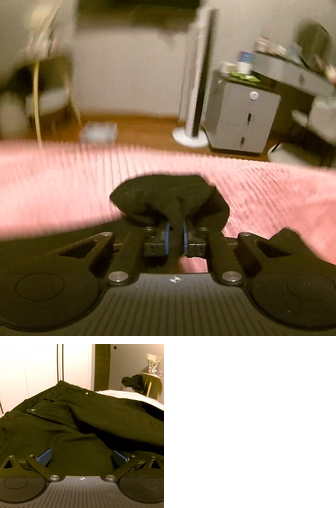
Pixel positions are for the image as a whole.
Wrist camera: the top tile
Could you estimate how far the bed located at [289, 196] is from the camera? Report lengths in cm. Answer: Around 27.5 cm.
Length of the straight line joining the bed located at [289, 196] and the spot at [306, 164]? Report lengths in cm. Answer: Around 139.2 cm.
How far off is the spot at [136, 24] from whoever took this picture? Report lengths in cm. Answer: 122.3 cm, roughly.
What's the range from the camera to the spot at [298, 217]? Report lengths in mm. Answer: It's about 239 mm away.
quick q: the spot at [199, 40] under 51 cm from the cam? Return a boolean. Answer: False
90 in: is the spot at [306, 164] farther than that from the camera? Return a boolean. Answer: False
